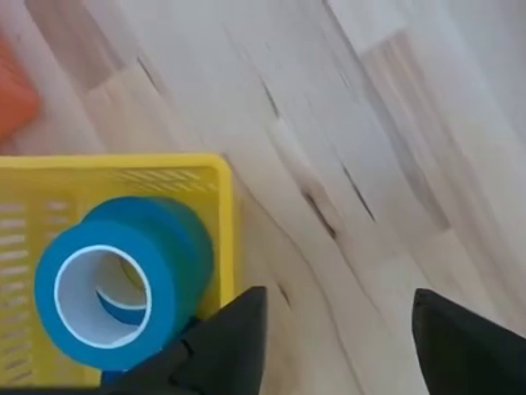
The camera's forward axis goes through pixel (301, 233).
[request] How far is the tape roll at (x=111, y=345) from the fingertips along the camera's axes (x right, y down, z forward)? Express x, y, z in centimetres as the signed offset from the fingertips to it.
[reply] (-8.7, 2.6, 5.7)
